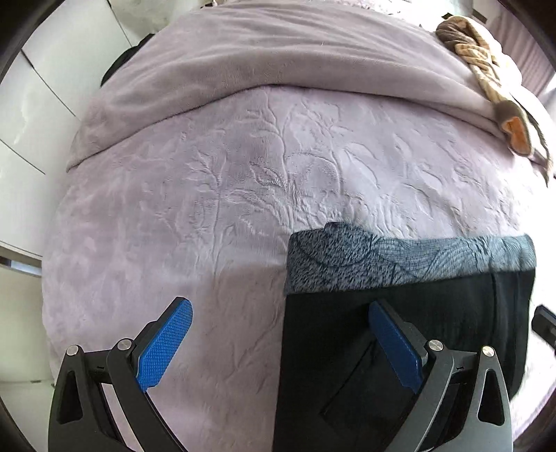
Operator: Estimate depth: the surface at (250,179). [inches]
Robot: It's 6.8 inches away.
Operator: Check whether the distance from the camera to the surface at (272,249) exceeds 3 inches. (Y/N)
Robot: Y
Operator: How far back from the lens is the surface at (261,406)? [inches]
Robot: It's 4.9 inches away.
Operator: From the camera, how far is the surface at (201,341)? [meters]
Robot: Roughly 0.142 meters from the viewpoint.
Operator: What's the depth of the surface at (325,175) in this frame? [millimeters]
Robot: Its depth is about 173 millimeters.
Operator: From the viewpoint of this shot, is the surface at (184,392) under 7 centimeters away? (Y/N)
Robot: N
